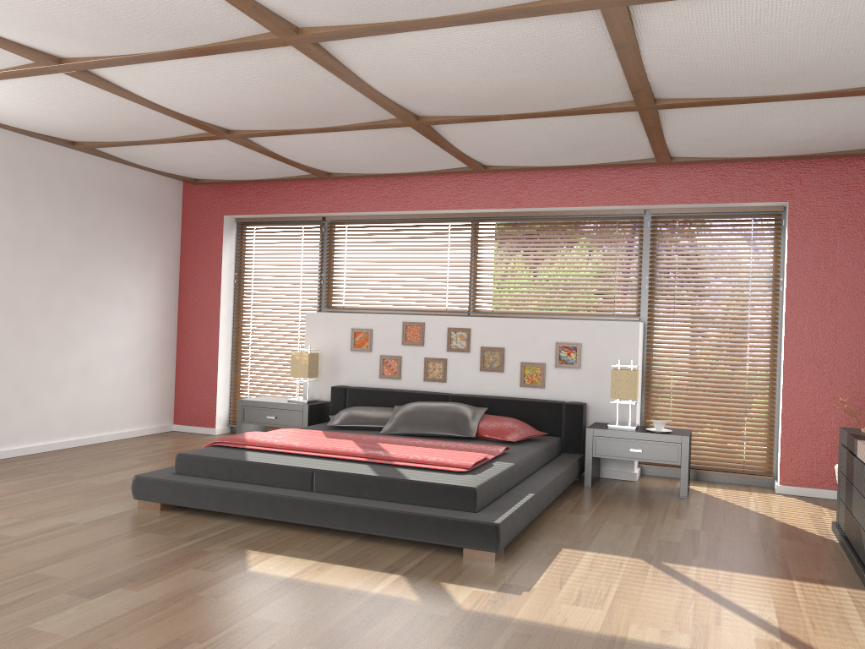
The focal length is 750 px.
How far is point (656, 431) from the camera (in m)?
5.30
